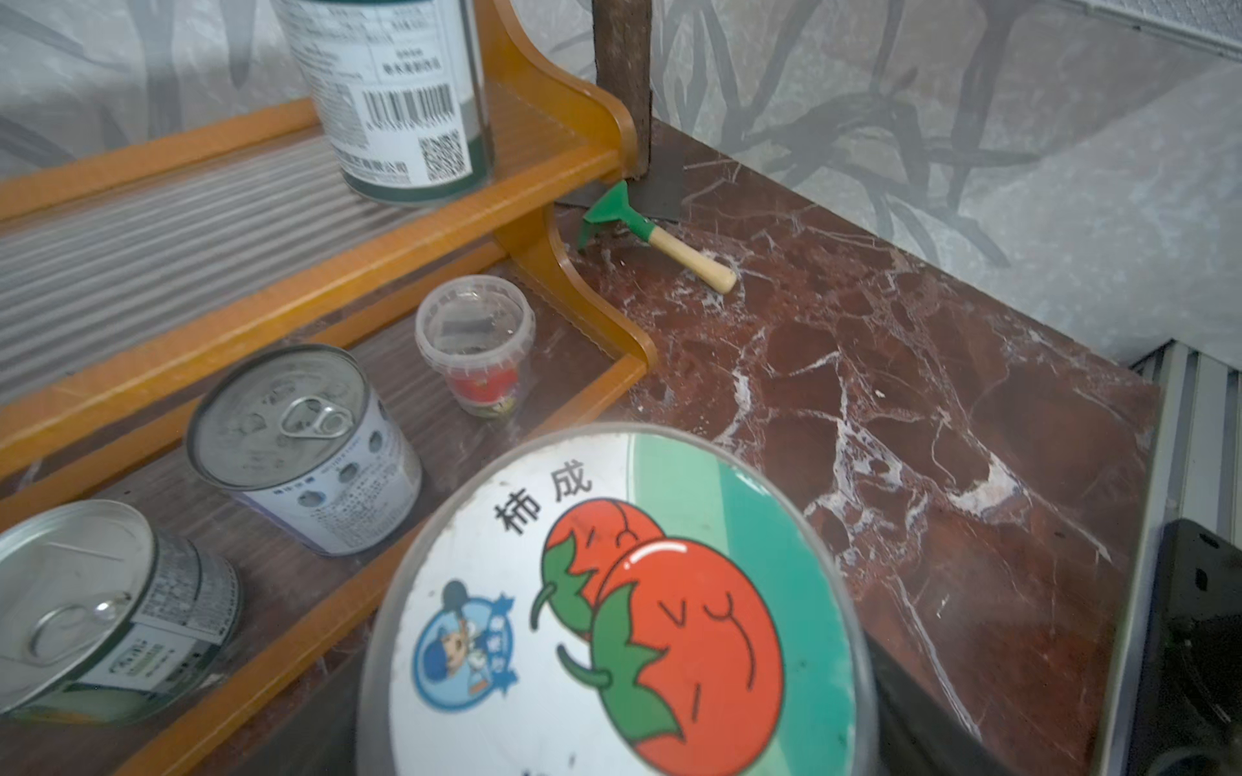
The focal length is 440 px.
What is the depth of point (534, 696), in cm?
6.7
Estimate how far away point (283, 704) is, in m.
0.219
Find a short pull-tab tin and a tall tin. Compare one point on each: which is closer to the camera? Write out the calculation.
Short pull-tab tin: at (330, 421), depth: about 20.1 cm
Tall tin: at (390, 63), depth: about 15.9 cm
Comparison: 15.9 < 20.1
Closer: tall tin
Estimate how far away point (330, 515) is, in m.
0.211
